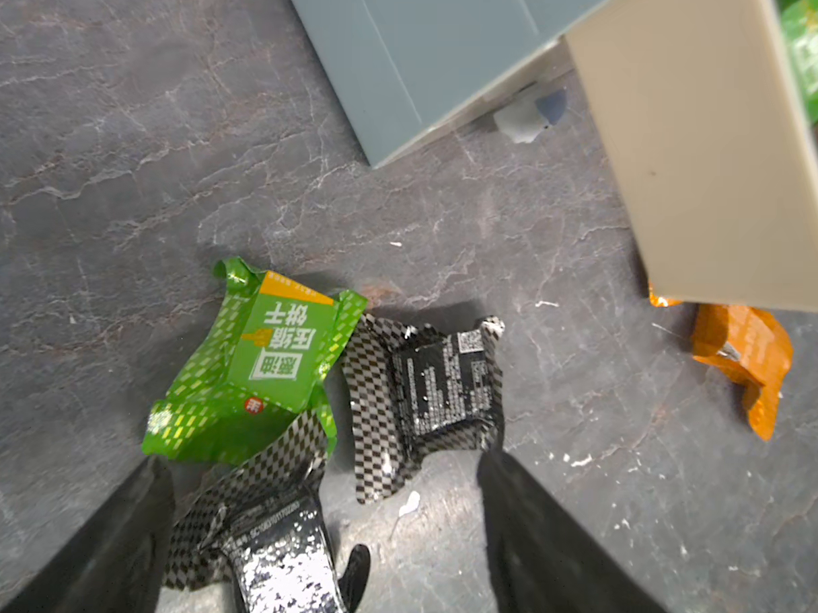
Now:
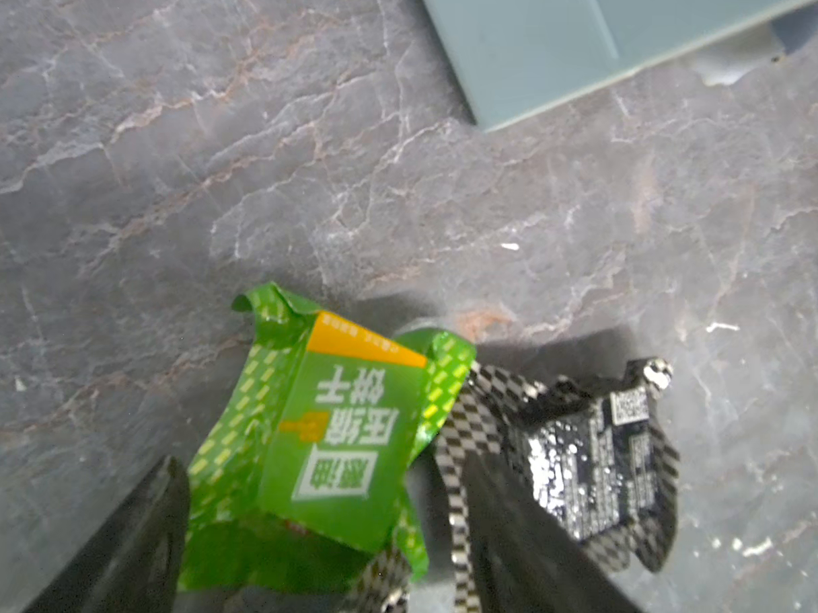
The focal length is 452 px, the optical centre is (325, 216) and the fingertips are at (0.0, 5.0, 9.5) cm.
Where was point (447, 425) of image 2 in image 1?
[349, 348]
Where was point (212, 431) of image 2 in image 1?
[197, 350]
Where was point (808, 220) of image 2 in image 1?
[604, 234]
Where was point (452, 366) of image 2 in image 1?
[351, 309]
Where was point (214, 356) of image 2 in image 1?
[199, 307]
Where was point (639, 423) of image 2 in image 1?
[477, 353]
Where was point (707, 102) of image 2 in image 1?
[528, 155]
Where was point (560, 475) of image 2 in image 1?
[424, 383]
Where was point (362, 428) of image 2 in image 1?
[293, 339]
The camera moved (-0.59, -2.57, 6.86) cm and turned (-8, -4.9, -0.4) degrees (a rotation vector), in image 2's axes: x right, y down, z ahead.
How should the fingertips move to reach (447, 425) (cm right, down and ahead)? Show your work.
In image 1: (349, 348)
Lens distortion: small
Without the rotation = (349, 348) rotated by (8, 4.9, 0.4) degrees = (386, 283)
Parallax in y = 283 − 425 = -142 px
Pixels from centre = 283 − 216 = 67 px
Depth = (focal length × move down − pixels from centre × move ahead) / parallax = (452 × (-2.57) − 67 × 6.86) / (-142) = (-1161.64 − 459.62) / (-142) = -1621.26 / (-142) = 11.4 cm
Right of the camera ≈ 3.1 cm
Down from the camera ≈ 4.9 cm
From the fingertips = (right, down, depth) − fingertips = (3.1, 4.9, 11.4) − (0.0, 5.0, 9.5) = (3.1, -0.1, 1.9) cm
If I closed now, would that point be between the fingertips? no
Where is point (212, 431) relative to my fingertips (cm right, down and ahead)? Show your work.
In image 1: (197, 350)
Lens distortion: small
Without the rotation = (197, 350) rotated by (8, 4.9, 0.4) degrees = (240, 281)
Parallax in y = 281 − 431 = -150 px
Pixels from centre = 281 − 216 = 65 px
Depth = (focal length × move down − pixels from centre × move ahead) / parallax = (452 × (-2.57) − 65 × 6.86) / (-150) = (-1161.64 − 445.9) / (-150) = -1607.54 / (-150) = 10.7 cm
Right of the camera ≈ -2.7 cm
Down from the camera ≈ 4.8 cm
From the fingertips = (right, down, depth) − fingertips = (-2.7, 4.8, 10.7) − (0.0, 5.0, 9.5) = (-2.7, -0.2, 1.2) cm
If I closed now, would that point be between the fingertips? maybe
